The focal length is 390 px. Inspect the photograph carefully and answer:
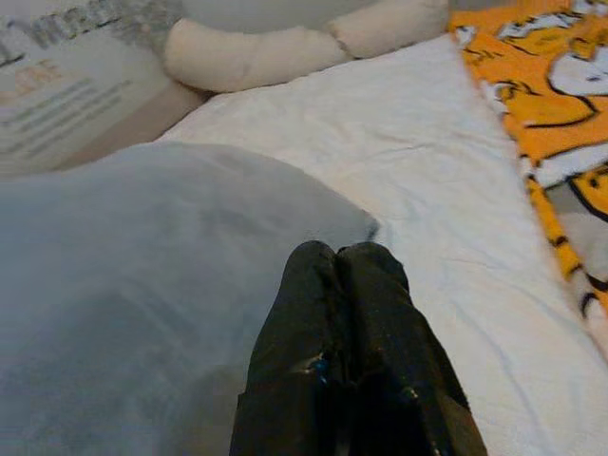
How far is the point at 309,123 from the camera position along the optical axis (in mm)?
704

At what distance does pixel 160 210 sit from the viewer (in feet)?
0.732

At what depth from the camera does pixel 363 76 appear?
82.2cm

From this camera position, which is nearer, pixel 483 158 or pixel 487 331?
pixel 487 331

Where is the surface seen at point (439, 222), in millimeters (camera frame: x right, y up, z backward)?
(131, 3, -369)

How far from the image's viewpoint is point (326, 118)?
69.5 centimetres

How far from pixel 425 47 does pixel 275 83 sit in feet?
1.236

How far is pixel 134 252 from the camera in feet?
0.632

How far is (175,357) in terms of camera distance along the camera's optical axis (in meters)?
0.172

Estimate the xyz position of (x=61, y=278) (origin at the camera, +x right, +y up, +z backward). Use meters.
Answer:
(-0.104, -0.023, -0.166)

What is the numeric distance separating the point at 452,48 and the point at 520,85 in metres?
0.310

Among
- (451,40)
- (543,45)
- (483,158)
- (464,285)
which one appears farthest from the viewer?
(451,40)

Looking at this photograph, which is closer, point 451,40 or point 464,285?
point 464,285

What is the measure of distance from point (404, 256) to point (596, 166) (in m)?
0.179

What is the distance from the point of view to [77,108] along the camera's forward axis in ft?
2.562

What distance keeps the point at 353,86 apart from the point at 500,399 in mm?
681

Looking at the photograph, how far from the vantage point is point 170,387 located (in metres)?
0.161

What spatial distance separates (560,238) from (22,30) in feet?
3.051

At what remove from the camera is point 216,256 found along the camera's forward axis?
0.749 feet

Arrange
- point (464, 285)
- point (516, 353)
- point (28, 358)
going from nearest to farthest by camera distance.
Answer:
point (28, 358) → point (516, 353) → point (464, 285)

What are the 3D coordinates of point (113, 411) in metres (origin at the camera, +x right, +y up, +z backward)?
(-0.071, -0.070, -0.145)

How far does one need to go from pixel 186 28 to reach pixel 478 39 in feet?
2.419

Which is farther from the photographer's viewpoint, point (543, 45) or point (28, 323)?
point (543, 45)
